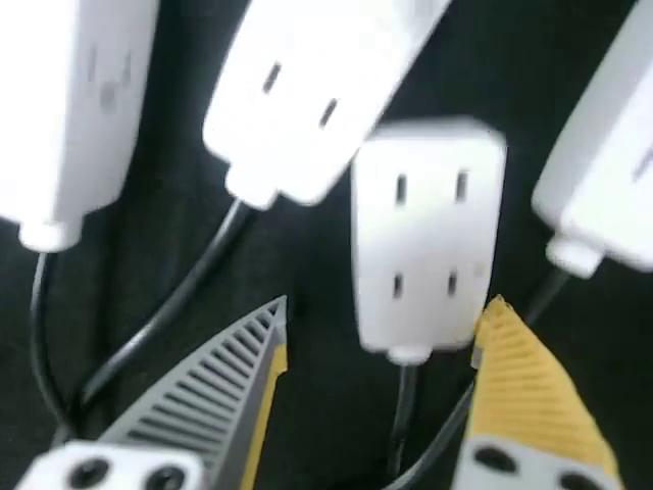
Estimate the camera's range to the white double outlet socket at <429, 235>.
0.11 metres.

Which has the larger depth value, the surface at <41, 177> or the surface at <572, 264>?
The surface at <572, 264>.

Find the depth of the surface at <169, 65>.
0.10 metres.

The surface at <41, 177> is how far from the white double outlet socket at <429, 235>?
0.08 metres.

